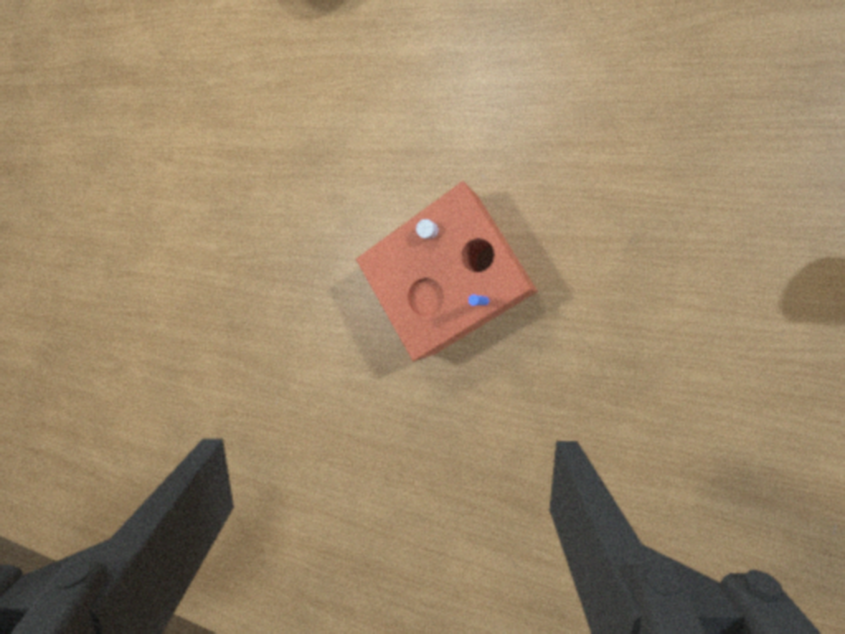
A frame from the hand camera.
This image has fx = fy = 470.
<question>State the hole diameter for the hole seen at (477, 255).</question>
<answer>0.021 m</answer>
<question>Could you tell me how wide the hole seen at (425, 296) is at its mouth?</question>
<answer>0.025 m</answer>
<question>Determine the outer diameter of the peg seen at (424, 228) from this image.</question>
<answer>0.011 m</answer>
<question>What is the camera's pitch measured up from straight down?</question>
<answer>20°</answer>
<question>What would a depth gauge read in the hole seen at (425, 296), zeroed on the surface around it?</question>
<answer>0.006 m</answer>
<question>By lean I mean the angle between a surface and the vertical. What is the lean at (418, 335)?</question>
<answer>90°</answer>
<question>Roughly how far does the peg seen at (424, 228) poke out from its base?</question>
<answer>0.009 m</answer>
